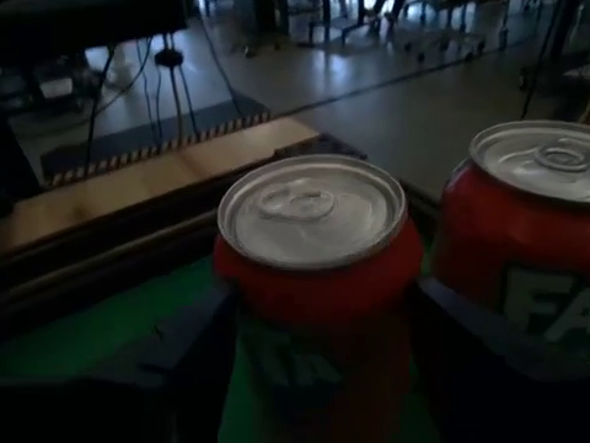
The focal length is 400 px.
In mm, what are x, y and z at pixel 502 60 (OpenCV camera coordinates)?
(1664, -1292, 3289)

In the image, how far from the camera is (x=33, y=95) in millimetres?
2785

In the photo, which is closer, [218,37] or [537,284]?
[537,284]

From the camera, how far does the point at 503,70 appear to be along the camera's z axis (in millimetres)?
3106

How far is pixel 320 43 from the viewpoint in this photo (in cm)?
402.4

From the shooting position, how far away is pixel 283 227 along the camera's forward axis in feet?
0.355

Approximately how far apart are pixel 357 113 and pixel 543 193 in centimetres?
264.1

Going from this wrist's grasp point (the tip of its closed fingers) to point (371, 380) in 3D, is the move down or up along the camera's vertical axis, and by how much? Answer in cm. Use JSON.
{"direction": "down", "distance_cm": 2.6}

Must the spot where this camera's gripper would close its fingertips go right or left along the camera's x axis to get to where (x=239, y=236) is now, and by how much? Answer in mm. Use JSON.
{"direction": "left", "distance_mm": 20}

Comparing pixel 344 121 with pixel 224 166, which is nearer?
pixel 224 166

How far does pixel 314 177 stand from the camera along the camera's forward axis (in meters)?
0.125

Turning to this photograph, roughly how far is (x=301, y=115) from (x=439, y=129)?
34.64 inches

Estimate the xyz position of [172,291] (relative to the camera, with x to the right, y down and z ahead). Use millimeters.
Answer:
(-83, 47, 267)

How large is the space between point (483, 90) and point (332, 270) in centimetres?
315.9

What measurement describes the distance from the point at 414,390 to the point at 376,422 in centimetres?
8.1

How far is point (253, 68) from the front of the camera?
3.596 metres

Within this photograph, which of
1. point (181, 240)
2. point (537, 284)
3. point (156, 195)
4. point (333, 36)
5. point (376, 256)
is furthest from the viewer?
point (333, 36)

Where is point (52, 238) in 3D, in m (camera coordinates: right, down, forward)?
(-0.187, 0.013, 0.296)

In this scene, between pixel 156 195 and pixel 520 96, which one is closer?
pixel 156 195

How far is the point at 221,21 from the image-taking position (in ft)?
14.837

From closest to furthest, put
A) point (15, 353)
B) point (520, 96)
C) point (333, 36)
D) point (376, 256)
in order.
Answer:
point (376, 256)
point (15, 353)
point (520, 96)
point (333, 36)

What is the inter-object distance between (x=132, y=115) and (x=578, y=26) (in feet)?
12.018

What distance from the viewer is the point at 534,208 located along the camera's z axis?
0.118m

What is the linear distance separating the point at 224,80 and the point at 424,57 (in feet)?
5.747

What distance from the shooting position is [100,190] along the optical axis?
1.228 ft

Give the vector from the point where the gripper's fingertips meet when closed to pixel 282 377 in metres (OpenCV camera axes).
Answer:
(-0.009, 0.025, 0.004)

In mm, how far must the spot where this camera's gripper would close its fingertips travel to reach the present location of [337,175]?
37
